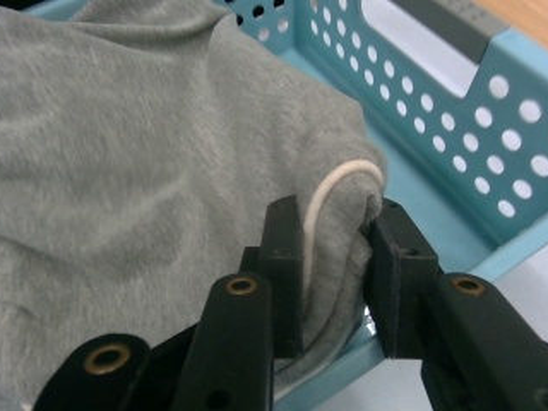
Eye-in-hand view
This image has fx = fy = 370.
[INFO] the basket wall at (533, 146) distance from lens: 0.132 meters
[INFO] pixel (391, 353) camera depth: 0.075 meters
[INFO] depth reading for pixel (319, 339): 0.090 meters
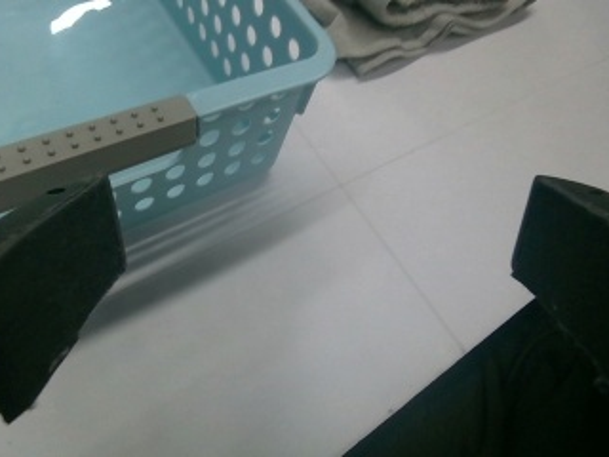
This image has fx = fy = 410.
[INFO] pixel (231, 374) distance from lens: 0.175 meters
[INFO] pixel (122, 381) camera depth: 0.162 meters
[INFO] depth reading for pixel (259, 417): 0.169 meters
